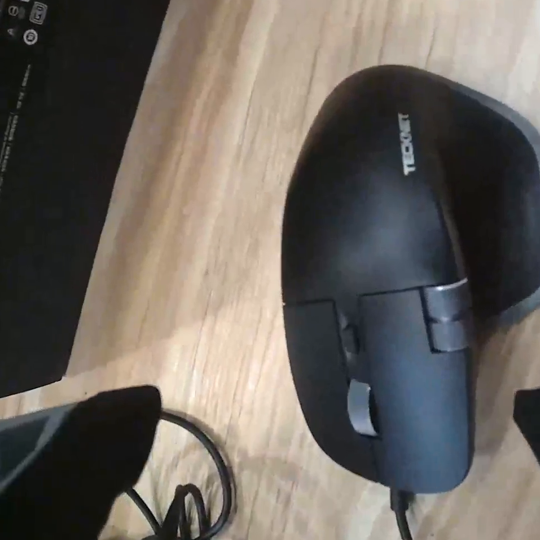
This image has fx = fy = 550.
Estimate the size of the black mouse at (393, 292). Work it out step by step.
Actual span ≈ 11.6 cm
Edges: (321, 448), (484, 96)
Apparent span = √((484 − 321)² + (448 − 96)²) = 388 px
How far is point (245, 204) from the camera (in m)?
0.204
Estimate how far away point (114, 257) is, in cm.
23.7
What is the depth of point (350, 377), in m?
0.147
